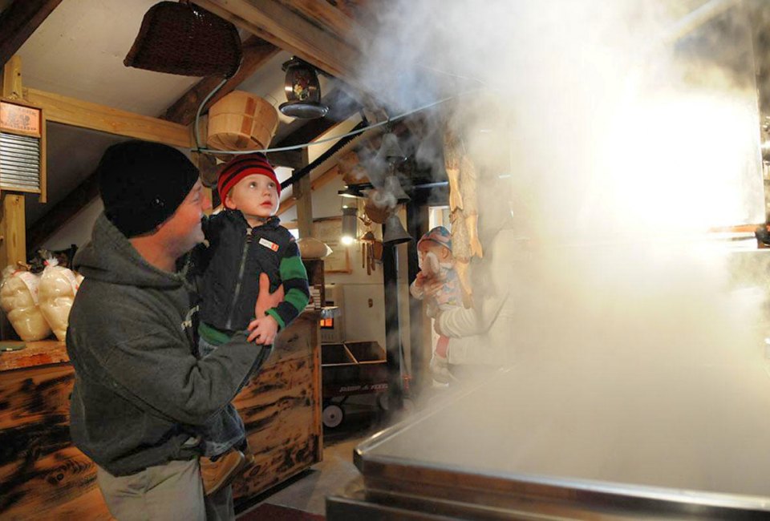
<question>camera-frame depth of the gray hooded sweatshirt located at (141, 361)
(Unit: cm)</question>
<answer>137.8</answer>
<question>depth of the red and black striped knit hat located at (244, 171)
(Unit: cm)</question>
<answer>182.5</answer>
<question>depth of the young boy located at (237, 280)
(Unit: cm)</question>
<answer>168.8</answer>
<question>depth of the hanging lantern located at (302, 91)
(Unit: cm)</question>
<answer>313.1</answer>
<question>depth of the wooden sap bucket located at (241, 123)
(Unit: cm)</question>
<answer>310.4</answer>
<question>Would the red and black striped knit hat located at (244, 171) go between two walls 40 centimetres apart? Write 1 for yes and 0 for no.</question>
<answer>1</answer>
